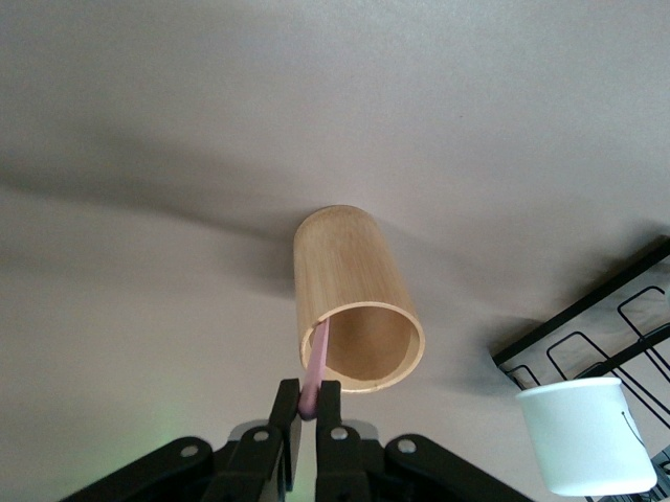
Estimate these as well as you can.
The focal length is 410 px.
What distance separates the holder seen at 351,297 from the camera?
=> 234 mm
Give me the range from the camera to the spot at pixel 370,272.
=> 254 mm
I need to know: is the spot at pixel 280,162 over 240 mm from the camera? Return a boolean.
=> True
